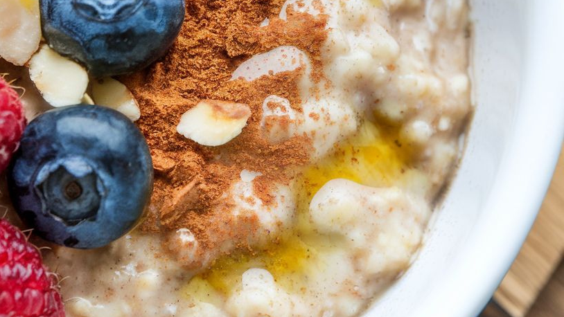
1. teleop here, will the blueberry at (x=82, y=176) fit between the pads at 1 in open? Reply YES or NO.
YES
